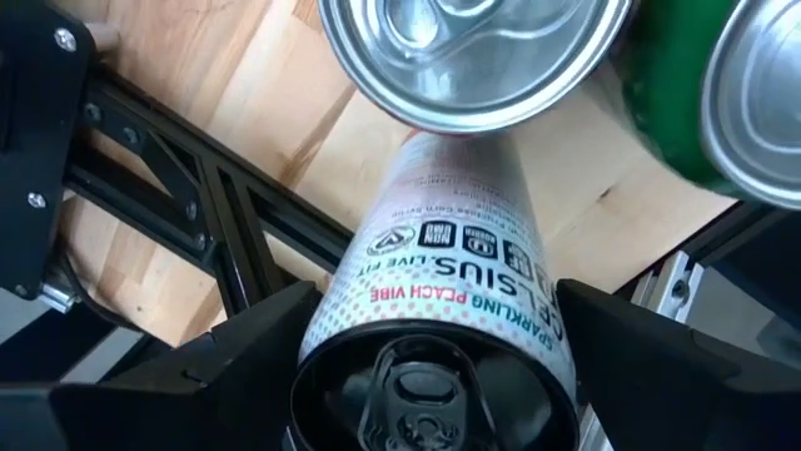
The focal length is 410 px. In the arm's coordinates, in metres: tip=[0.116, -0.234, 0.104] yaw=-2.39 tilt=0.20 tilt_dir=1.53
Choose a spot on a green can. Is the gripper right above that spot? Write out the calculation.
Green can: at (739, 102)
Where the gripper would land: (440, 299)
Gap right in the picture: about 0.052 m
Gap up in the picture: about 0.054 m
Picture right, in the arm's axes = (cos(yaw), sin(yaw)) = (cos(-2.39), sin(-2.39)) = (-0.731, -0.683)
Picture up, in the arm's axes = (-sin(yaw), cos(yaw)) = (0.683, -0.731)
Move = gap right * picture right + gap up * picture up = 0.052 * (-0.731, -0.683) + 0.054 * (0.683, -0.731) = (-0.001, -0.075) m
Goal = tip + move = (0.116, -0.234) + (-0.001, -0.075) = (0.115, -0.309) m
Distance to move = sqrt((-0.001)^2 + (-0.075)^2) = 0.075 m
Lined up (within 0.02 m)? 0.075 >= 0.02, so no
